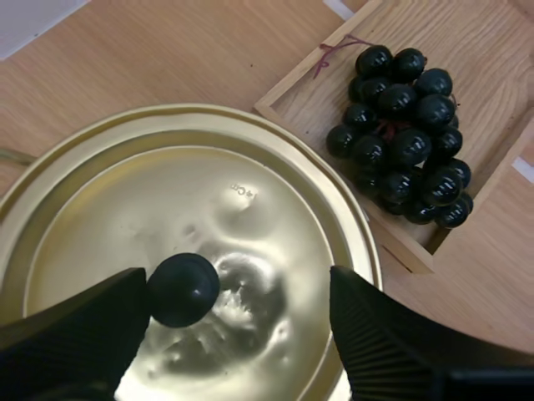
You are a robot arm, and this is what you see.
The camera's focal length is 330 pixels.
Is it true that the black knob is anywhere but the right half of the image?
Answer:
yes
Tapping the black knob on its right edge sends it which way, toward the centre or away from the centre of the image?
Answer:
away from the centre
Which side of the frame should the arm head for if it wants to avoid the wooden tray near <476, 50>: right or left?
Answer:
left
